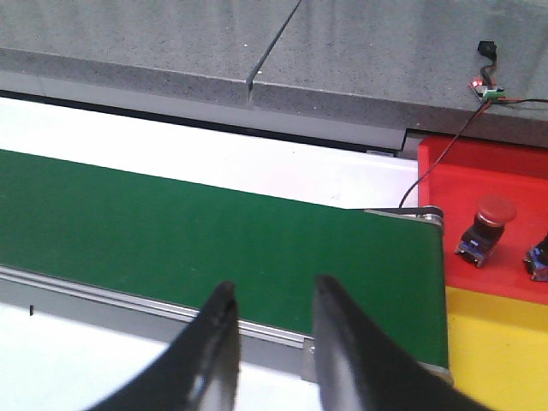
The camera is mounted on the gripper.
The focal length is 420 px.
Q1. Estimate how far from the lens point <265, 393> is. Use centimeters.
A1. 37.1 cm

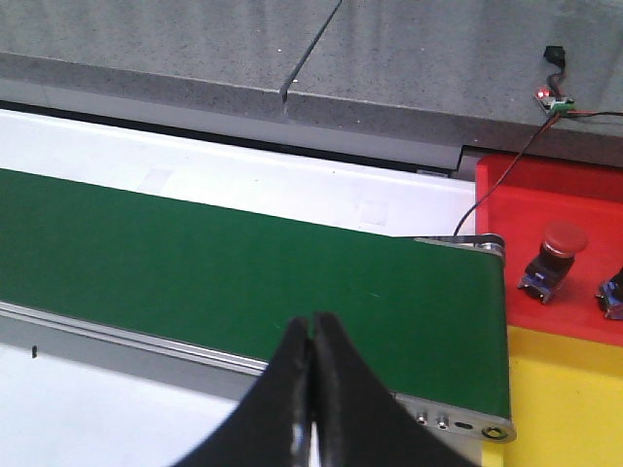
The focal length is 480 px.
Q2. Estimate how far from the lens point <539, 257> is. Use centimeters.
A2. 44.7 cm

